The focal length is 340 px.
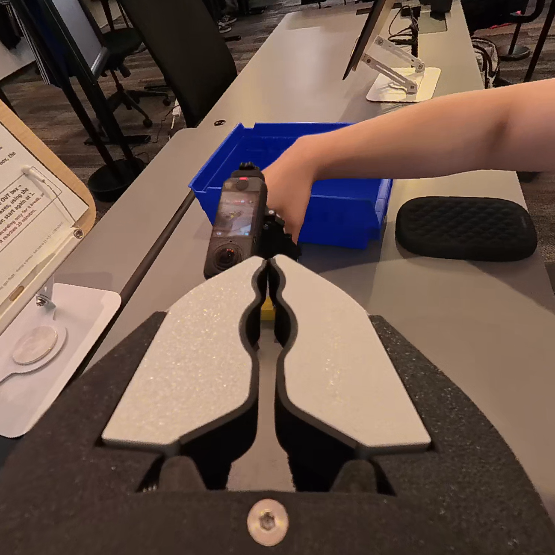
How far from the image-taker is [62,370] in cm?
45.5

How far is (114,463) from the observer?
2.33 inches

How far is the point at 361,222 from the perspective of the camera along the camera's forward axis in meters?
0.487

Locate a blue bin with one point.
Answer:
[345, 214]

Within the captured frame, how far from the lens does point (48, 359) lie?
0.464 meters

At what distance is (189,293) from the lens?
4.07 inches

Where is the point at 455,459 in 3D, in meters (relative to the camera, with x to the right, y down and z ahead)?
(0.032, 0.033, 0.062)

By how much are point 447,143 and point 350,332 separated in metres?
0.355

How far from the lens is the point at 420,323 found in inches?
17.08

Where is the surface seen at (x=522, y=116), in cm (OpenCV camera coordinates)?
(24.0, -15.7, 34.5)

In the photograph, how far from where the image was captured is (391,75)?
903mm

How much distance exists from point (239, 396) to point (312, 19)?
74.81 inches

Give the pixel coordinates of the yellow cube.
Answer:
(267, 311)

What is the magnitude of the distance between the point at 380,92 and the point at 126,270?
825 millimetres

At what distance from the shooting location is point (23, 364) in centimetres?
46.4

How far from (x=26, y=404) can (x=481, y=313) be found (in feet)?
1.911
